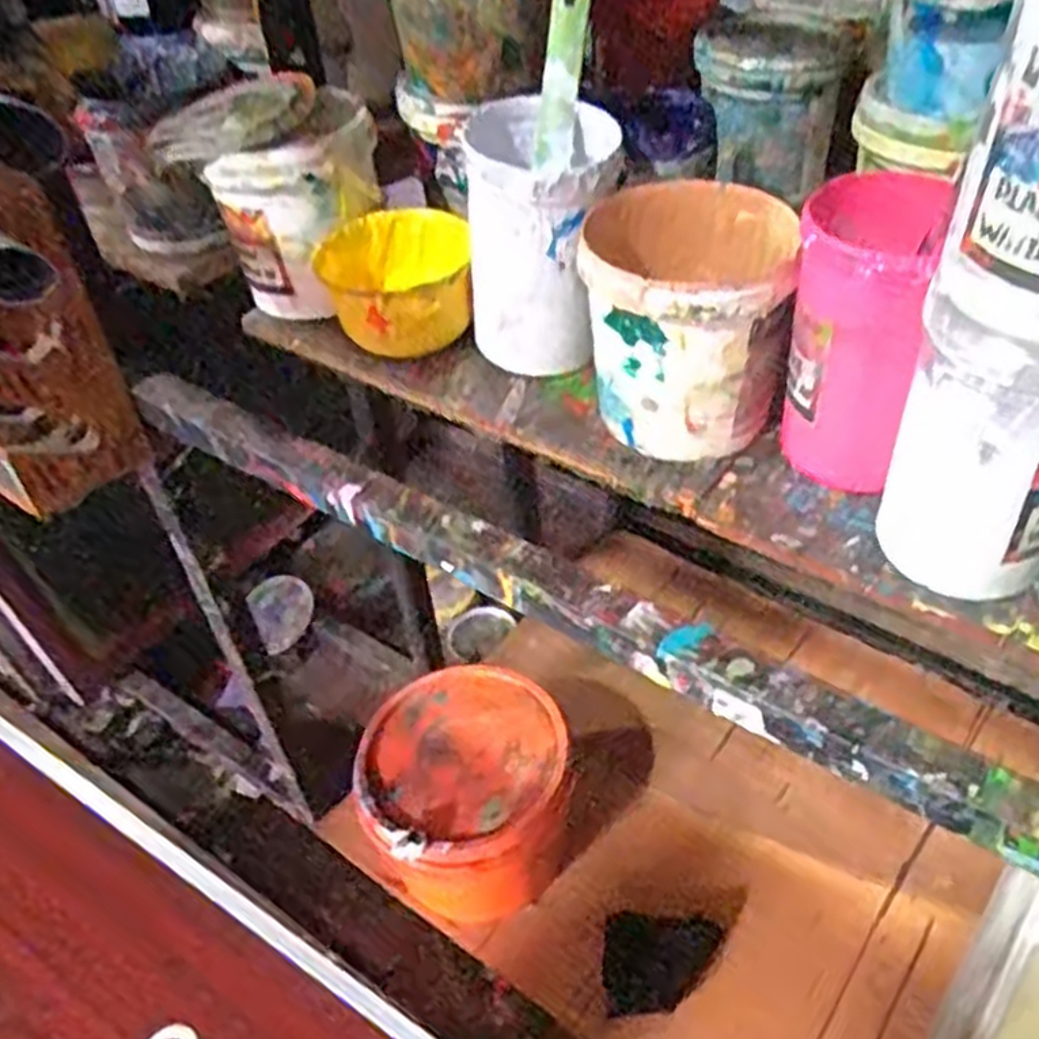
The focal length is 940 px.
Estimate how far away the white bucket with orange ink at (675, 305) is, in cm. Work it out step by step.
Edge pixels: (688, 179), (688, 463)
True size ≈ 16.9 cm
Apparent size = 463 - 179 = 284 px
Depth = focal length · true size / apparent size = 940 · 16.9 / 284 = 55.9 cm
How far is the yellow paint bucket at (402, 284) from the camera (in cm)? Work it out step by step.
Edge pixels: (312, 265), (471, 265)
True size ≈ 11.0 cm
Apparent size = 471 - 312 = 159 px
Depth = focal length · true size / apparent size = 940 · 11.0 / 159 = 65.0 cm
